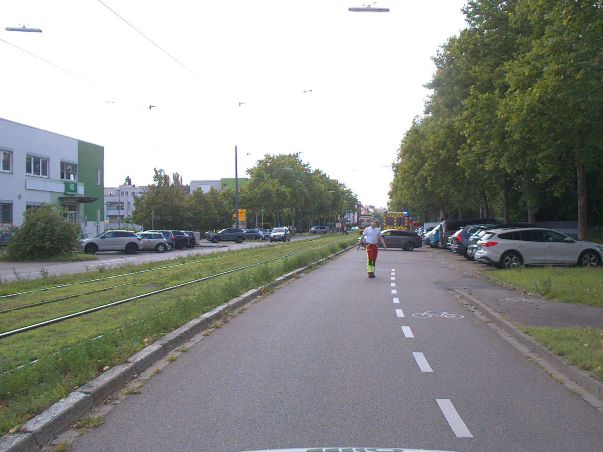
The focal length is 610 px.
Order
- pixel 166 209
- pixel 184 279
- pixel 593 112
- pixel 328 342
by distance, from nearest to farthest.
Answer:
pixel 328 342 < pixel 184 279 < pixel 593 112 < pixel 166 209

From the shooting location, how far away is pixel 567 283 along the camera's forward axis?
44.9 ft

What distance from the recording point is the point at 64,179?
181 feet

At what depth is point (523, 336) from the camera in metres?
8.16

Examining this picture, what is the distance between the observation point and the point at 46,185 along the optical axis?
51.8 meters

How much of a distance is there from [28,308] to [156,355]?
6317 mm

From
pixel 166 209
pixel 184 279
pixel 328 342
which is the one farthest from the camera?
pixel 166 209

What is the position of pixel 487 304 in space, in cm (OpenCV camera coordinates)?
(337, 136, 1095)

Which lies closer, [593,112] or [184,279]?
[184,279]

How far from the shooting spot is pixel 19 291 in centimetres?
1505

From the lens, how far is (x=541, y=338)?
7.55m

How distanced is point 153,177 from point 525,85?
54.2 m

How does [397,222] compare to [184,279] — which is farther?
[397,222]

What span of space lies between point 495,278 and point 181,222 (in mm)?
56169

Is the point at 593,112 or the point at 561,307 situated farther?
the point at 593,112

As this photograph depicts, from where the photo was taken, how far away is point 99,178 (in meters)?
61.5

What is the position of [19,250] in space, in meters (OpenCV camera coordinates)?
(-14.65, 1.22, 32.10)

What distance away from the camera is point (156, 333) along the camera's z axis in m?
8.00

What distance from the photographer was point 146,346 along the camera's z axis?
726 centimetres

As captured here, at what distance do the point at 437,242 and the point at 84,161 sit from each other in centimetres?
3397

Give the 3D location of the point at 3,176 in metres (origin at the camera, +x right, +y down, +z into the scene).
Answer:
(-22.34, -3.55, 46.51)

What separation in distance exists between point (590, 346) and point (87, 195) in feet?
188

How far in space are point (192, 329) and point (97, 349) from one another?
7.44 ft
